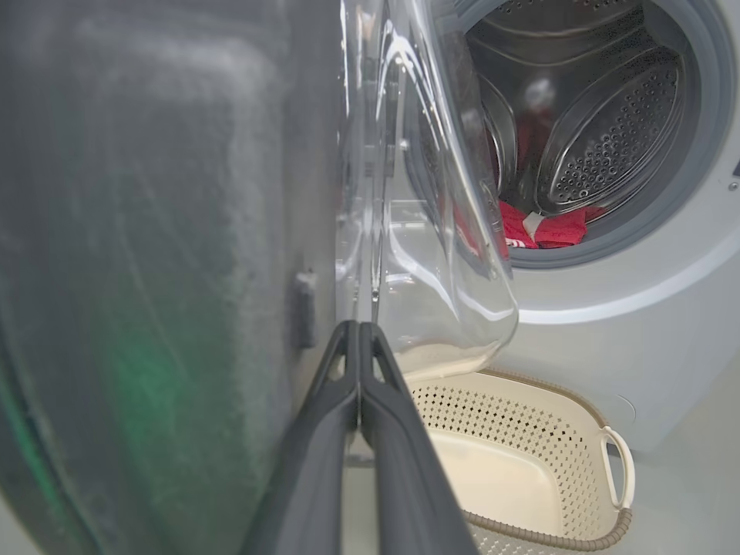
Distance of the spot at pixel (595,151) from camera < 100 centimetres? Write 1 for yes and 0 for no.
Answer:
1
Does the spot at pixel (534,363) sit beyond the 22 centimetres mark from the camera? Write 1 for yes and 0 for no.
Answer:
1
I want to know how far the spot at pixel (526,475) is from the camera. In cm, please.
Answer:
Approximately 55.1 centimetres.
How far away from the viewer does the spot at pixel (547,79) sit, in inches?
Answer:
The spot at pixel (547,79) sits about 24.9 inches away.
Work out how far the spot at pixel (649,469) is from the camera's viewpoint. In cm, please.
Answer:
The depth is 57.3 centimetres.
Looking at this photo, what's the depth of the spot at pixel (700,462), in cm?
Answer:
Maybe 58.8 centimetres.
